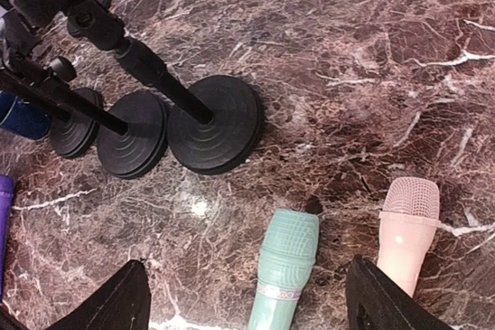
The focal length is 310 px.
The mint green microphone @ (290, 240) is, relative to the gripper in this image, on the right.
The pink microphone @ (411, 211) sits, compared with the mint green microphone @ (290, 240), to the right in the photo.
